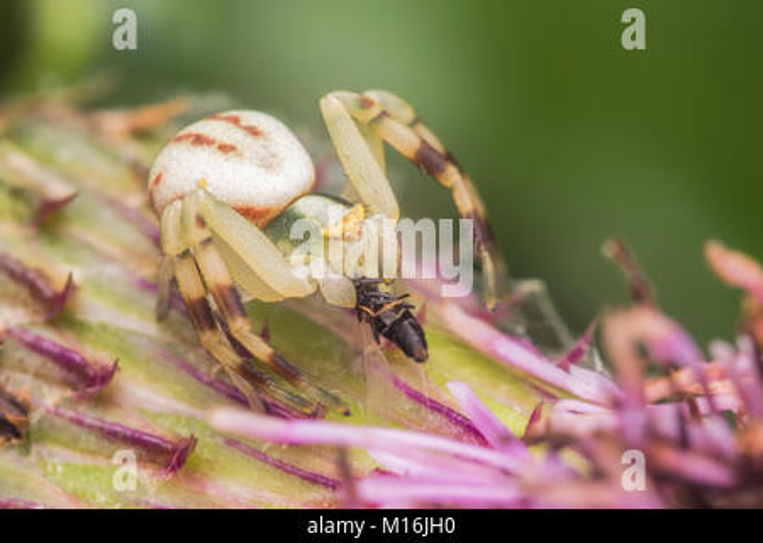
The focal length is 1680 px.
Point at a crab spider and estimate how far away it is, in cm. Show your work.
Pixel: (256, 218)
Opposite edges: (161, 282), (450, 156)
Size in pixels = sqrt((450 - 161)^2 + (282 - 156)^2) = 315 px
Actual size: about 1.0 cm
Depth = focal length * actual size / size in pixels = 1680 * 1.0 / 315 = 5.3 cm
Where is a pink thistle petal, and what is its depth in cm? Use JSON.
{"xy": [348, 435], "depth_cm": 4.8}
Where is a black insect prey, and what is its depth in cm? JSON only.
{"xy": [390, 318], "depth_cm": 5.2}
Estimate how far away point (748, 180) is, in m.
0.069
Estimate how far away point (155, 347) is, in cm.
5.5
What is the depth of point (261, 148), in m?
0.055
